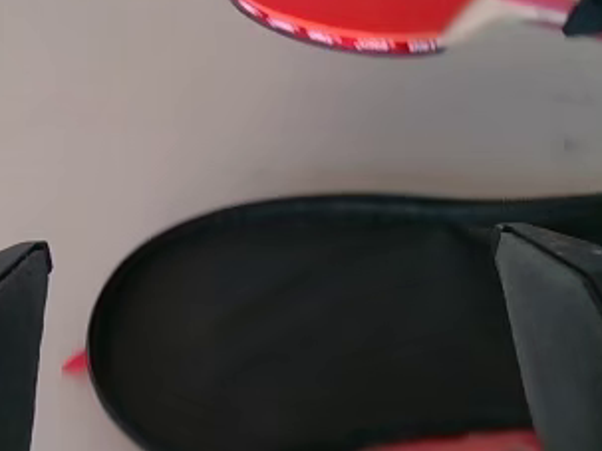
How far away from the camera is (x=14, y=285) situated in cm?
10.5

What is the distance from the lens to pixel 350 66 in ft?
1.82

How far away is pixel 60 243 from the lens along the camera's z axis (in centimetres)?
42.2

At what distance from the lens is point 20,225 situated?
1.448ft

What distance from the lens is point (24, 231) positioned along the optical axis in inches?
17.12

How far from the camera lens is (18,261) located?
11.0cm

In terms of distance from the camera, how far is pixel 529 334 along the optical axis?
0.12 m
